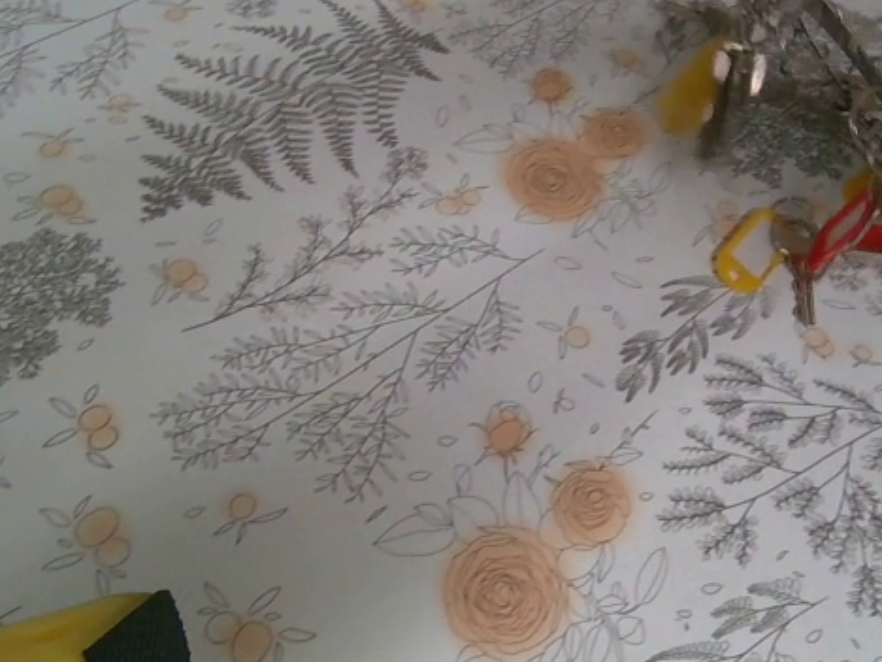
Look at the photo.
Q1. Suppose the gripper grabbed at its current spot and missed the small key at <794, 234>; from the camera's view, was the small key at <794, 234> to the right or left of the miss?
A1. right

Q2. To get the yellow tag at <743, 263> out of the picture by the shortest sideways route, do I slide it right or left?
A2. right

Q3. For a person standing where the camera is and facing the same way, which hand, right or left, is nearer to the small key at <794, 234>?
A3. right

